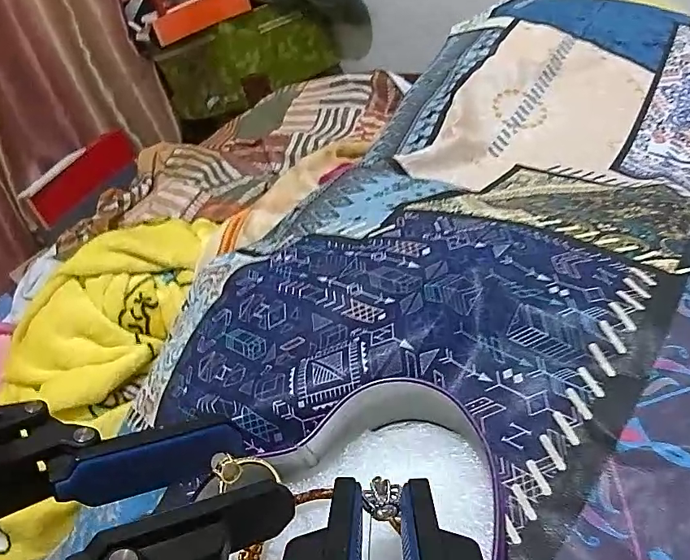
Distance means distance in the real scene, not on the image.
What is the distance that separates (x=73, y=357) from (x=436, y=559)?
40.3 centimetres

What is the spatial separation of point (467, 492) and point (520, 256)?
110 millimetres

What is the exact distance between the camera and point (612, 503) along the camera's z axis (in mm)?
133

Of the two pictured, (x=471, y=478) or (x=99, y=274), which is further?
(x=99, y=274)

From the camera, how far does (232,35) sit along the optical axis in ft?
4.348

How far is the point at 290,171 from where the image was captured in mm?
550

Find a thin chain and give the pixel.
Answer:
[382,495]

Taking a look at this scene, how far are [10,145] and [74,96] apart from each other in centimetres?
27.4

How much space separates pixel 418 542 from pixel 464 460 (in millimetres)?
66

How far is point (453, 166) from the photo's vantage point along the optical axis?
402 millimetres

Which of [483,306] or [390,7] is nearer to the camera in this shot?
[483,306]

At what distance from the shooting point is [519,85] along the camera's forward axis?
0.460 metres

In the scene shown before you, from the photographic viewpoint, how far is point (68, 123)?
151.6cm

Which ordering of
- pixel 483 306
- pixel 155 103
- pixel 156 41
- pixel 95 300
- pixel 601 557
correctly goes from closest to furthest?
pixel 601 557 → pixel 483 306 → pixel 95 300 → pixel 156 41 → pixel 155 103

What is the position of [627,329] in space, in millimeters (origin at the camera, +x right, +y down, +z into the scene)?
(105, 15, 166)

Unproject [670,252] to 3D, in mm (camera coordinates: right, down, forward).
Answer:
(151, -19, 200)

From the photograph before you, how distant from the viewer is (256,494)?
0.371 ft

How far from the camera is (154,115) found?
1.659m
